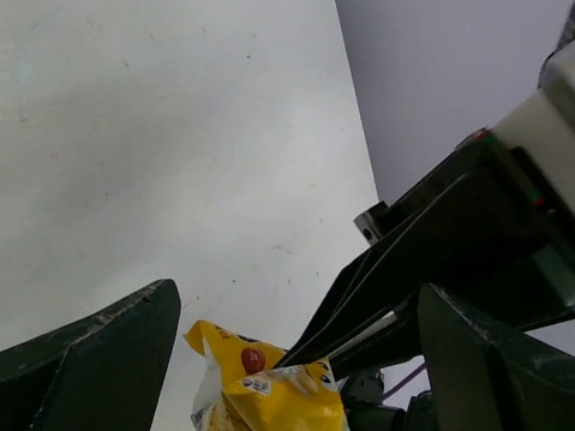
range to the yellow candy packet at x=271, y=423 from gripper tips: 4 cm
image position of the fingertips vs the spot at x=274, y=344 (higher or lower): higher
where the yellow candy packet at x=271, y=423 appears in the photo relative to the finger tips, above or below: below
